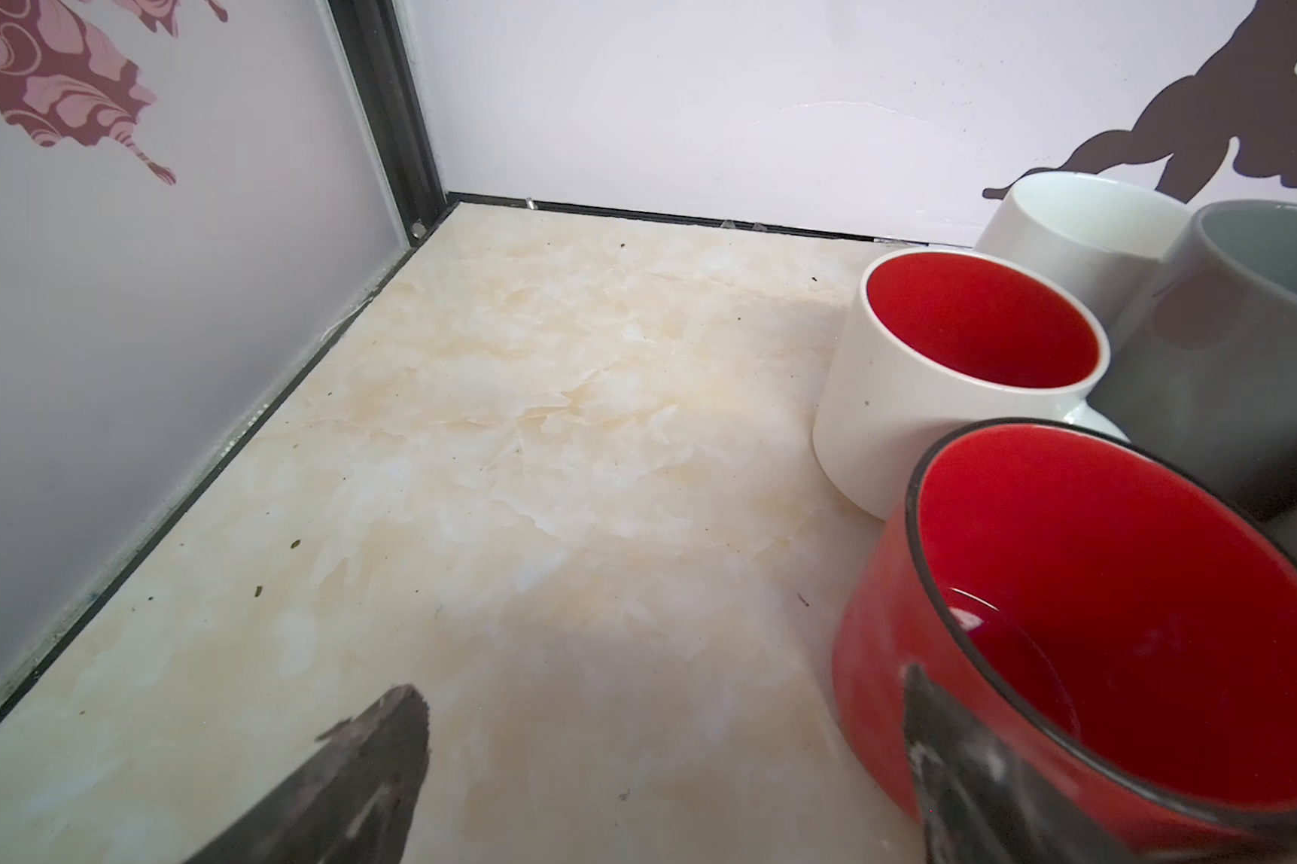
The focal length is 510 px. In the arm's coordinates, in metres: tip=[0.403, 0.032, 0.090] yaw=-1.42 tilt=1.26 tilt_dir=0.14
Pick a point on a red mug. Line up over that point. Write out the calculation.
Red mug: pixel (1101, 625)
Spot straight below the gripper: (651, 815)
Gap right in the picture ≈ 0.137 m
Gap up in the picture ≈ 0.038 m
Picture right, in the arm's axes = (cos(yaw), sin(yaw)) = (cos(-1.42), sin(-1.42)) = (0.150, -0.989)
Picture up, in the arm's axes = (-sin(yaw), cos(yaw)) = (0.989, 0.150)
Move = gap right × picture right + gap up × picture up = 0.137 × (0.150, -0.989) + 0.038 × (0.989, 0.150) = (0.058, -0.130) m
Goal = tip + move = (0.403, 0.032) + (0.058, -0.130) = (0.461, -0.098) m
Length of the move = √(0.058² + (-0.130)²) = 0.142 m
Lined up before the move (within 0.02 m)? 0.142 ≥ 0.02, so no
